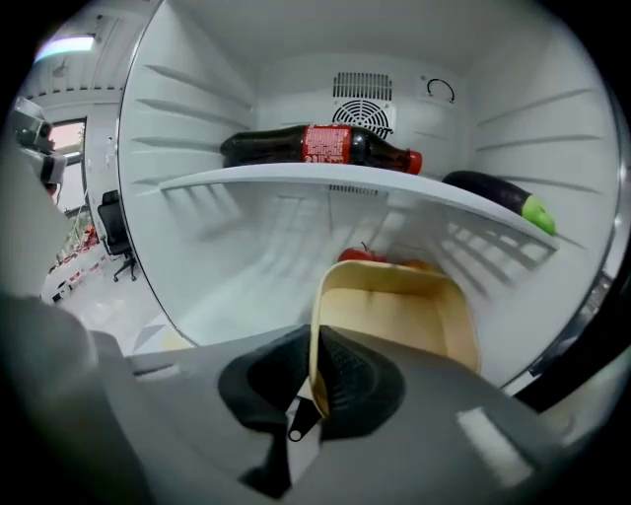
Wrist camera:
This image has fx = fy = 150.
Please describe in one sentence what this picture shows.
A gripper holds a tan container in front of an open white refrigerator, which has a dark bottle and an eggplant on its shelf and some red produce below.

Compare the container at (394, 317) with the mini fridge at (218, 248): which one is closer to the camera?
The container.

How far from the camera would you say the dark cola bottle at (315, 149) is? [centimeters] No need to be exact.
13cm.

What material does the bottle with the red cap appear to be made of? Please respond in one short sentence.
The bottle appears to be made of plastic.

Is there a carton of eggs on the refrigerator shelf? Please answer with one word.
No

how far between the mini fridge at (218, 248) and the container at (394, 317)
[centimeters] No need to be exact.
25cm.

